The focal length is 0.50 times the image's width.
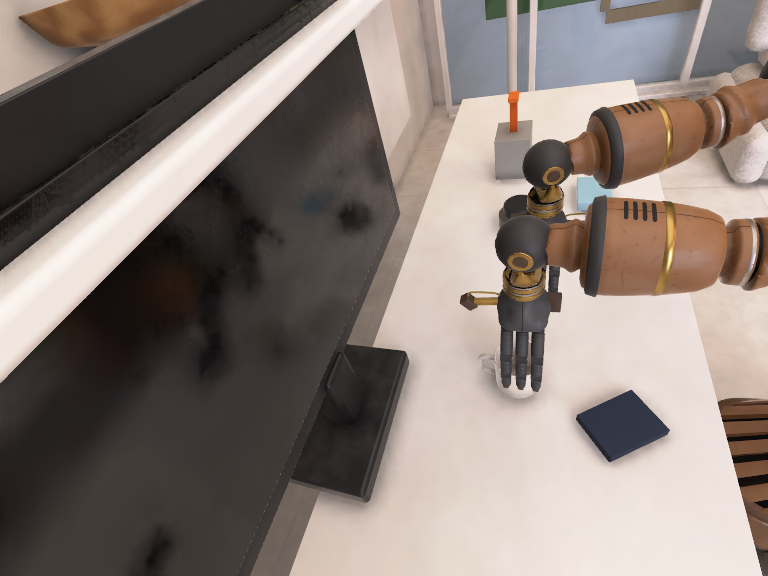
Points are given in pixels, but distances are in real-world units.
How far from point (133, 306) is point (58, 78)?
0.18 metres

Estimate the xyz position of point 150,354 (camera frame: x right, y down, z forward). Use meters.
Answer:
(-0.218, 0.062, 0.370)

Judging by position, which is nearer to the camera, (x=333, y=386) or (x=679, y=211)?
(x=679, y=211)

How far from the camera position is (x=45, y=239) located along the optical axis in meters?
0.28

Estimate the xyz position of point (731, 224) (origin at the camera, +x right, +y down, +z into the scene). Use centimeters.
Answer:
(37.8, -6.9, 43.2)

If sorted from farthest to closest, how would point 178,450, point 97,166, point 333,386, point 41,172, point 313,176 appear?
1. point 333,386
2. point 313,176
3. point 178,450
4. point 97,166
5. point 41,172

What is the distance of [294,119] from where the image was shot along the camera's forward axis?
0.56m

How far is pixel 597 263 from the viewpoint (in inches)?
17.56

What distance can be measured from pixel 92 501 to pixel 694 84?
375.2 cm

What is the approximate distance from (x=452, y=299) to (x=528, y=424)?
0.37m

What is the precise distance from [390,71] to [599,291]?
1.49m

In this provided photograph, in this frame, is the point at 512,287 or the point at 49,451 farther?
the point at 512,287

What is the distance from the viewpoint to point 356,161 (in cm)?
75.3

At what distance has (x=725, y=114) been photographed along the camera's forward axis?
1.821 feet

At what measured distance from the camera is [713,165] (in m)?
2.23

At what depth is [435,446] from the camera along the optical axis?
79.4 cm

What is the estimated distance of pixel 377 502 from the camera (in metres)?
0.75

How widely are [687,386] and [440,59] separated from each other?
3.06 m

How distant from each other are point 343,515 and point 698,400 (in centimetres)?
69.6

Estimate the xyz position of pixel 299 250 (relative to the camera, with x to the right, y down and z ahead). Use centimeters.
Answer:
(-12.5, -5.6, 59.1)

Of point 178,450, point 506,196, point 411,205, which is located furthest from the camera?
point 411,205

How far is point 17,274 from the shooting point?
0.26m
